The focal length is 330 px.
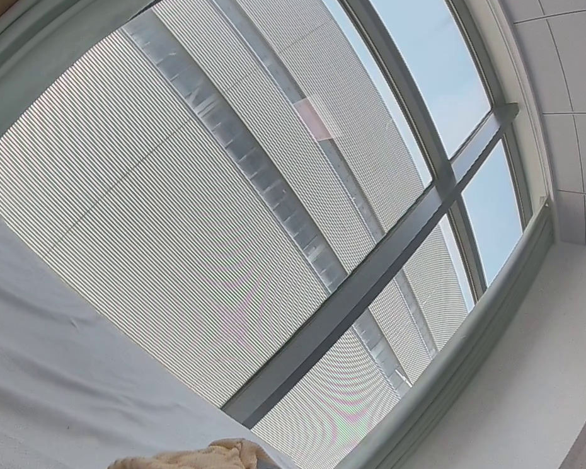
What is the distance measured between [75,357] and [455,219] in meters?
2.016

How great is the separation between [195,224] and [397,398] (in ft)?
5.002

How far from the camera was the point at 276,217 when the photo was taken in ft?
4.379

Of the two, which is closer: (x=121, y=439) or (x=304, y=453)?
(x=121, y=439)

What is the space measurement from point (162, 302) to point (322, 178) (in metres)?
0.840

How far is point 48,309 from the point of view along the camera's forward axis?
0.548 m

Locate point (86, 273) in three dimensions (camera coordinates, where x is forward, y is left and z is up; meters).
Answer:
(0.949, 0.685, -0.113)

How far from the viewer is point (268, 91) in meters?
1.261

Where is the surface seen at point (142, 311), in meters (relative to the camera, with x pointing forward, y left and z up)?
(1.067, 0.540, -0.268)

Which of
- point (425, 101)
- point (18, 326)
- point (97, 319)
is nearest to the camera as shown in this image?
point (18, 326)

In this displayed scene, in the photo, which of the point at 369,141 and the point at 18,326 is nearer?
the point at 18,326

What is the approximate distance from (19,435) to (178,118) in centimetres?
106.2

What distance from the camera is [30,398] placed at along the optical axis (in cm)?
28.8

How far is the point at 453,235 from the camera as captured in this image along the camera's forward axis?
1.967 meters

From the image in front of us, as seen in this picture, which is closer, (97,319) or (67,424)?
(67,424)

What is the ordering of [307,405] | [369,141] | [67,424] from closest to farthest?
[67,424] → [307,405] → [369,141]

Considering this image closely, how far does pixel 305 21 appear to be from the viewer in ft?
4.351

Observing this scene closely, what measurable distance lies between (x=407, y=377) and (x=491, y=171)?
1491 mm

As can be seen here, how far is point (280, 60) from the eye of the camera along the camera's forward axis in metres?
1.275

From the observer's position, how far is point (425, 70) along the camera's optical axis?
173.8 centimetres

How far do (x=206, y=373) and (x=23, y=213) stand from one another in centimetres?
92.9

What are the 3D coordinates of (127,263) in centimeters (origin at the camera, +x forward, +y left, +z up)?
(102.7, 56.5, -8.6)

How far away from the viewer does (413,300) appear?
1.726 meters
